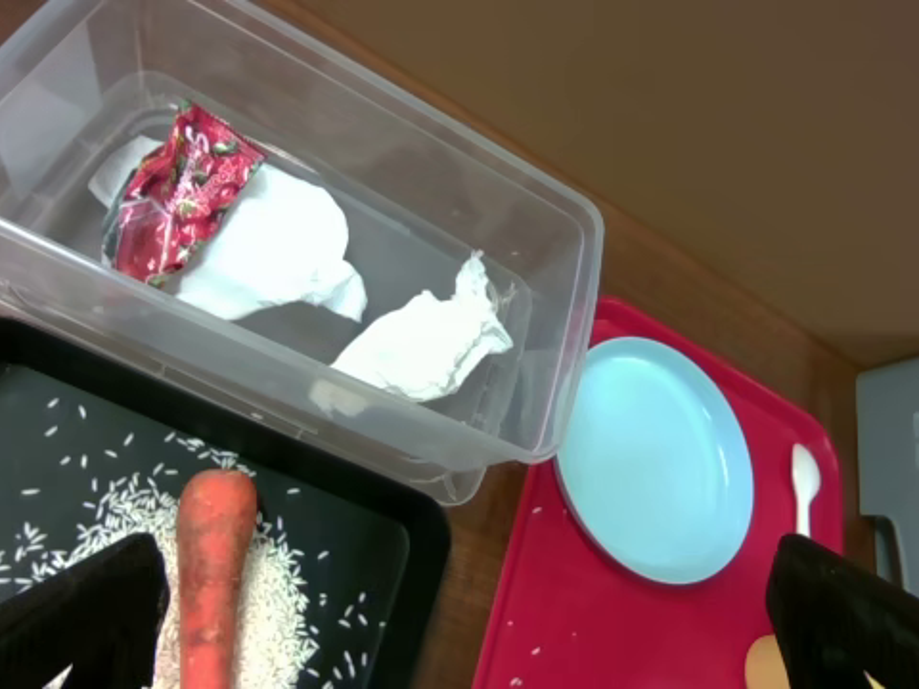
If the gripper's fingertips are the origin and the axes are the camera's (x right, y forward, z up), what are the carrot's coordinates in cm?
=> (-12.4, 20.8, -4.6)
